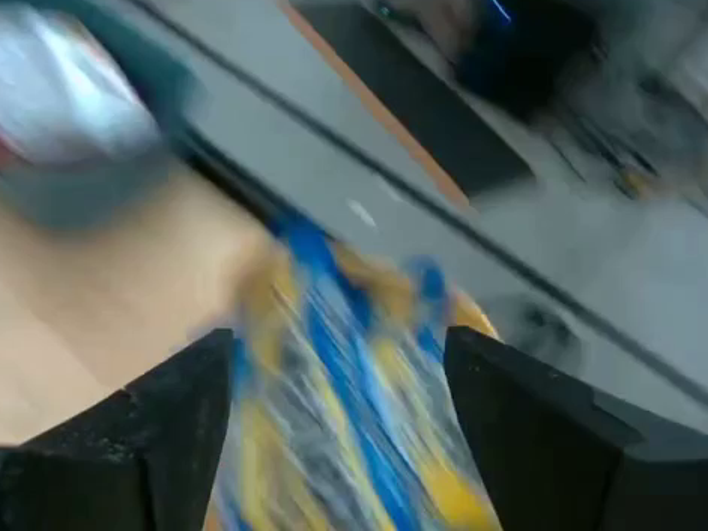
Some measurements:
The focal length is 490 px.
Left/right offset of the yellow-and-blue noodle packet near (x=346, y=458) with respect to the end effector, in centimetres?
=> right 1.4 centimetres
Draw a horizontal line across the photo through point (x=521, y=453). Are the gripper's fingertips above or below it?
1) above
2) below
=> 1) above
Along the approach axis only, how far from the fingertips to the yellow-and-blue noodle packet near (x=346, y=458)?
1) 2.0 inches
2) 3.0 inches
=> 2) 3.0 inches
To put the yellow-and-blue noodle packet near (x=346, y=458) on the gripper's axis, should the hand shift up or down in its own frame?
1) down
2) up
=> 1) down
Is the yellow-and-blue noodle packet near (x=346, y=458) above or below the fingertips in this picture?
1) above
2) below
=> 2) below
